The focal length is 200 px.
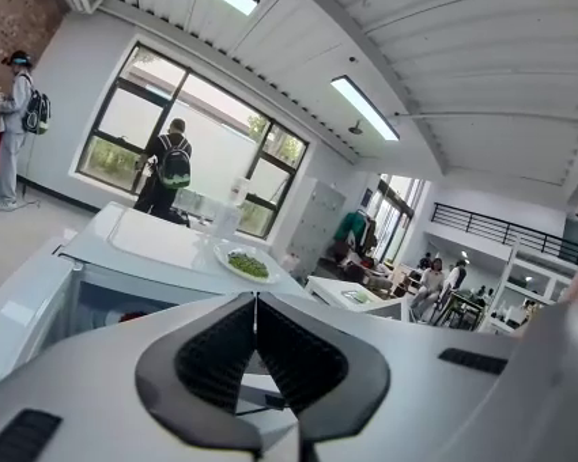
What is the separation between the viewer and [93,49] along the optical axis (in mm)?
1258

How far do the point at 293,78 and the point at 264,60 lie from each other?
47.7 centimetres

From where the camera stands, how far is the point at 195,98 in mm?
2554

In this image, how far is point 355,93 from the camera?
1745mm

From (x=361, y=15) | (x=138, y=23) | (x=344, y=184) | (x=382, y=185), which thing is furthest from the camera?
(x=382, y=185)

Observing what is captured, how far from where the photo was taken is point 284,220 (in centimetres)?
382.6

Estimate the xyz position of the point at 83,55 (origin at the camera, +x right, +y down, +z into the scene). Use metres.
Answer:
(-2.589, -2.187, 1.214)

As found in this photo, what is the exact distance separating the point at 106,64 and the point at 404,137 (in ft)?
14.597

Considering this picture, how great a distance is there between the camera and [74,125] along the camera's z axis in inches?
61.48

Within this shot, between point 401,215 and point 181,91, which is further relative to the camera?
point 401,215

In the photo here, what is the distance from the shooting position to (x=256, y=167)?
11.698ft

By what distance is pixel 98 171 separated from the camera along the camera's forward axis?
84.35 inches

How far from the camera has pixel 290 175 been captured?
157.11 inches

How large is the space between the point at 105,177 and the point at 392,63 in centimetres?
393.4

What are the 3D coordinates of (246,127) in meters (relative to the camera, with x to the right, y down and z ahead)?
(-0.696, -1.789, 3.187)

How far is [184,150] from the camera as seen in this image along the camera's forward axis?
190.9 centimetres

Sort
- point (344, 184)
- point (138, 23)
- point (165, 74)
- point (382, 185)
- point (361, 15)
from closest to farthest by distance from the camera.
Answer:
point (361, 15) → point (138, 23) → point (165, 74) → point (344, 184) → point (382, 185)

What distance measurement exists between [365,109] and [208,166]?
2.461 metres

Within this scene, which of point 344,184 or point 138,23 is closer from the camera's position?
point 138,23

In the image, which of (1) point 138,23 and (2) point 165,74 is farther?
(2) point 165,74

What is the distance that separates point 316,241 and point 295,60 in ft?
9.860

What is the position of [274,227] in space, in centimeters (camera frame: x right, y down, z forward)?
(-29.2, -6.2, 409.1)

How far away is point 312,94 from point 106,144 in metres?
3.180
